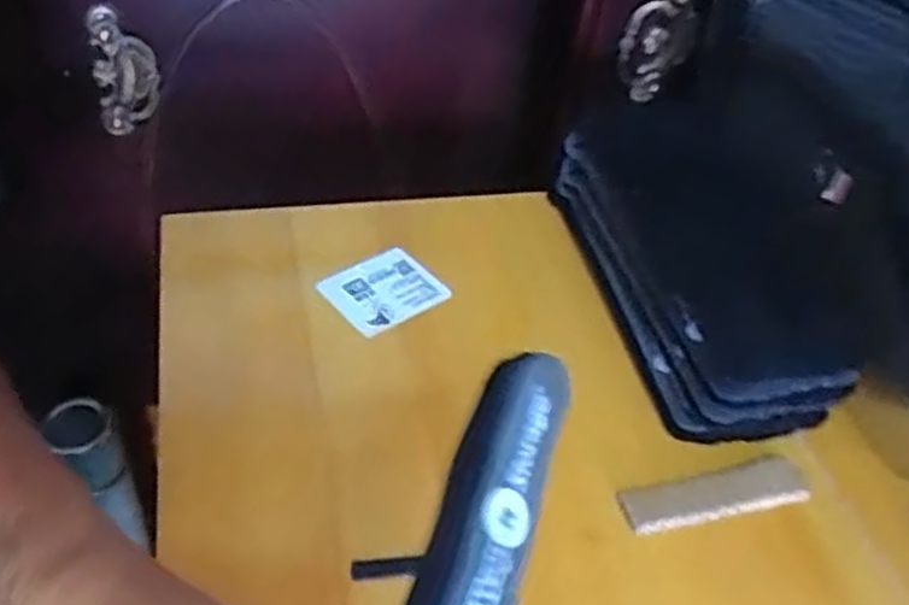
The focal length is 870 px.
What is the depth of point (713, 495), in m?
0.384
